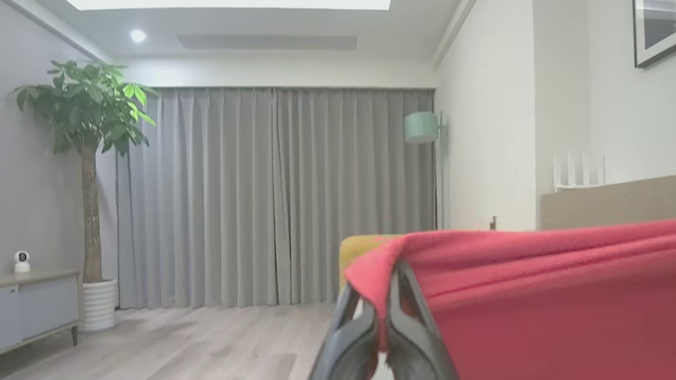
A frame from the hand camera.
<question>Depth check: is the potted plant near (91, 177) in front of the surface at (288, 275) from the camera's point of view? True or false?</question>
<answer>true</answer>
<question>Could you check which is nearer to the camera, the surface at (226, 199) or the surface at (605, 74)? Reply in plain English.</question>
<answer>It looks like the surface at (605, 74) is nearer.</answer>
<question>What distance is the surface at (360, 44) from the camera at, in m? A rough figure will do. Reply in plain English.</question>
<answer>The camera is 3.5 meters from the surface at (360, 44).</answer>
<question>How far would I have to move to get from the surface at (154, 117) to the potted plant near (91, 177) in a straight line, in m? A rough figure will do. Reply in plain English.</question>
<answer>Just about 1.0 meters.</answer>
<question>Quick one: depth of the surface at (148, 56), in m? A rough figure will do. Reply in plain English.</question>
<answer>3.8 meters from the camera.</answer>
<question>depth of the surface at (222, 302)
Measure in m. A rough figure will do. Reply in plain English.</question>
<answer>Depth: 3.5 meters.</answer>
